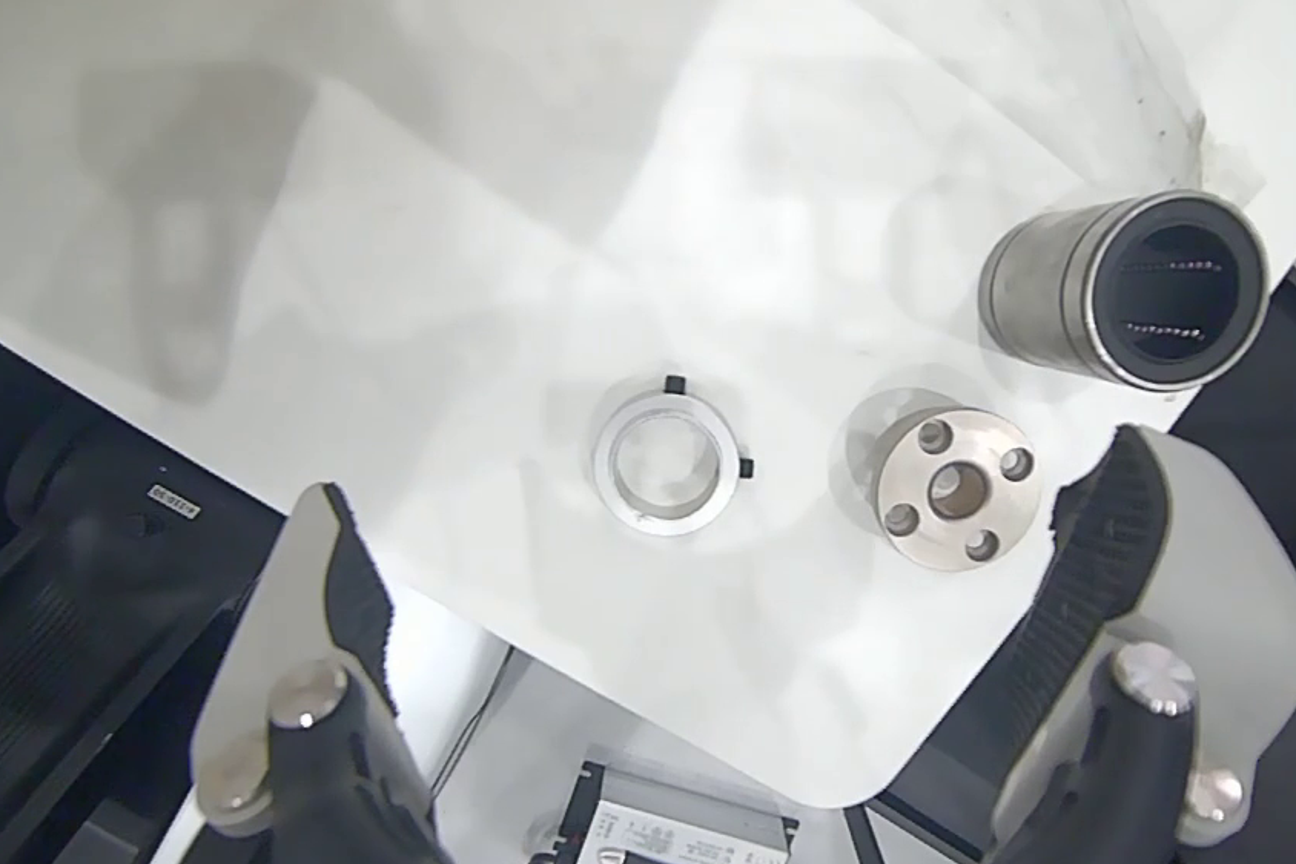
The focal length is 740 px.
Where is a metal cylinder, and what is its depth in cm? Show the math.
Pixel: (1055, 280)
Edge pixels: (1111, 202), (1136, 390)
Size in the image = sqrt((1136 - 1111)^2 + (390 - 202)^2) = 190 px
Actual size: about 5.0 cm
Depth = focal length * actual size / size in the image = 740 * 5.0 / 190 = 19.5 cm
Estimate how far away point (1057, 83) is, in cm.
23.8
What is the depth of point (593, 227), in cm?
24.1
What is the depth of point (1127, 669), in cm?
7.6
